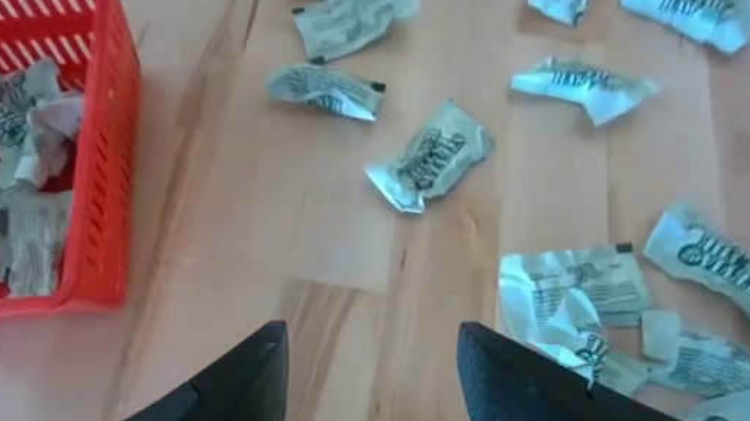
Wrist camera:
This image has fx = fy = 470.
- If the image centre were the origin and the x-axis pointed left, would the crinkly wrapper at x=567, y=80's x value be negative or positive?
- Negative.
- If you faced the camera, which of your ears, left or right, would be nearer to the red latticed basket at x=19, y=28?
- Right.
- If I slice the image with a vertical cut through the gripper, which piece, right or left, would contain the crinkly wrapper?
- Right.
